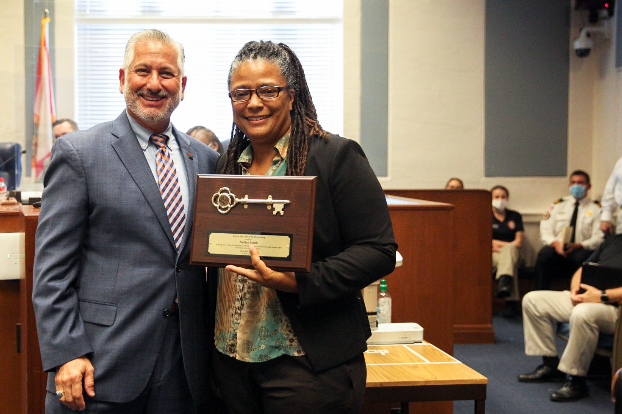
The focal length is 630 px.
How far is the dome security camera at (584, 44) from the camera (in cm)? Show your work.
Opposite edges: (582, 28), (582, 57)
Actual size ≈ 32.5 cm
Size in the image = 57 - 28 = 29 px
Depth = focal length × actual size / size in the image = 630 × 32.5 / 29 = 706.0 cm
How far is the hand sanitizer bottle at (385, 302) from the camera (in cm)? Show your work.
Opposite edges: (384, 279), (384, 323)
Actual size ≈ 18.0 cm
Size in the image = 323 - 279 = 44 px
Depth = focal length × actual size / size in the image = 630 × 18.0 / 44 = 257.7 cm
